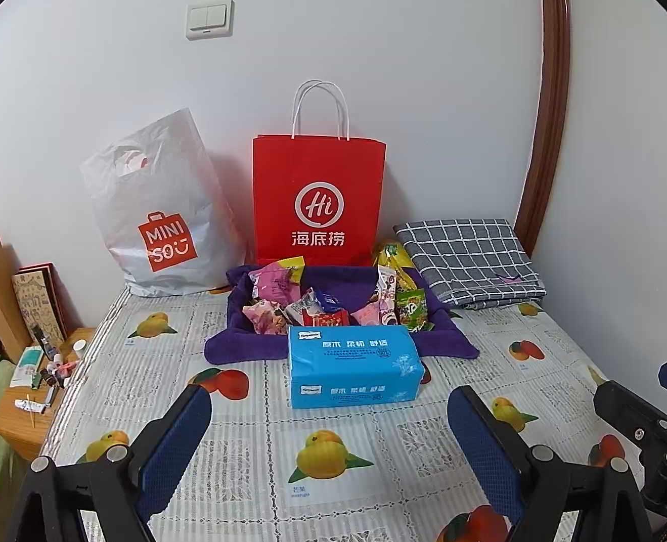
Between point (241, 125) and point (439, 191), the one more in the foreground is point (241, 125).
In this photo, of point (123, 464) and point (480, 157), the one closer to the camera is point (123, 464).
The distance from the camera to point (400, 243) is 25.6 inches.
